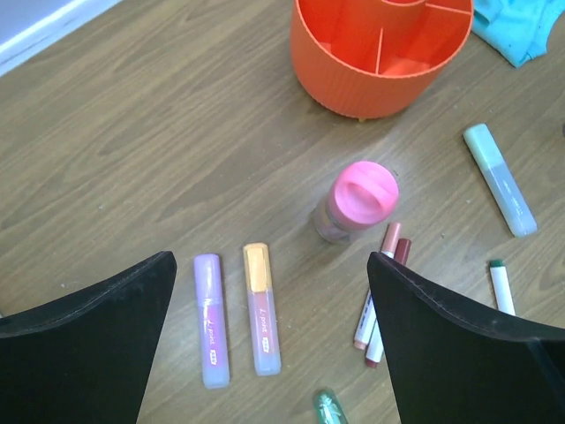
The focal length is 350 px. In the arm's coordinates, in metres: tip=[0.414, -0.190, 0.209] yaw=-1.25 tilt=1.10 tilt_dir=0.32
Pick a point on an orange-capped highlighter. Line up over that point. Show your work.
Orange-capped highlighter: pixel (256, 252)
Going straight down, the gripper lands at: (277, 280)
Error right in the picture ≈ -0.019 m
Error up in the picture ≈ 0.025 m
Picture right, in the arm's axes = (cos(yaw), sin(yaw)) = (cos(-1.25), sin(-1.25)) = (0.315, -0.949)
Picture up, in the arm's axes = (-sin(yaw), cos(yaw)) = (0.949, 0.315)
Move = error right × picture right + error up × picture up = -0.019 × (0.315, -0.949) + 0.025 × (0.949, 0.315) = (0.018, 0.026) m
Target = tip + move = (0.414, -0.190) + (0.018, 0.026) = (0.432, -0.164) m
Length of the move = √(0.018² + 0.026²) = 0.032 m
Already lined up (within 0.02 m)? 0.032 ≥ 0.02, so no
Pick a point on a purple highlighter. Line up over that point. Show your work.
Purple highlighter: pixel (207, 264)
Going straight down, the gripper lands at: (277, 280)
Error right in the picture ≈ -0.064 m
Error up in the picture ≈ 0.014 m
Picture right, in the arm's axes = (cos(yaw), sin(yaw)) = (cos(-1.25), sin(-1.25)) = (0.315, -0.949)
Picture up, in the arm's axes = (-sin(yaw), cos(yaw)) = (0.949, 0.315)
Move = error right × picture right + error up × picture up = -0.064 × (0.315, -0.949) + 0.014 × (0.949, 0.315) = (-0.007, 0.065) m
Target = tip + move = (0.414, -0.190) + (-0.007, 0.065) = (0.407, -0.125) m
Length of the move = √((-0.007)² + 0.065²) = 0.065 m
Already lined up (within 0.02 m)? 0.065 ≥ 0.02, so no
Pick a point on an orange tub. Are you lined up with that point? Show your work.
Orange tub: pixel (367, 56)
Going straight down, the gripper lands at: (277, 280)
Error right in the picture ≈ 0.080 m
Error up in the picture ≈ 0.189 m
Picture right, in the arm's axes = (cos(yaw), sin(yaw)) = (cos(-1.25), sin(-1.25)) = (0.315, -0.949)
Picture up, in the arm's axes = (-sin(yaw), cos(yaw)) = (0.949, 0.315)
Move = error right × picture right + error up × picture up = 0.080 × (0.315, -0.949) + 0.189 × (0.949, 0.315) = (0.205, -0.016) m
Target = tip + move = (0.414, -0.190) + (0.205, -0.016) = (0.619, -0.206) m
Length of the move = √(0.205² + (-0.016)²) = 0.206 m
Lined up (within 0.02 m)? 0.206 ≥ 0.02, so no
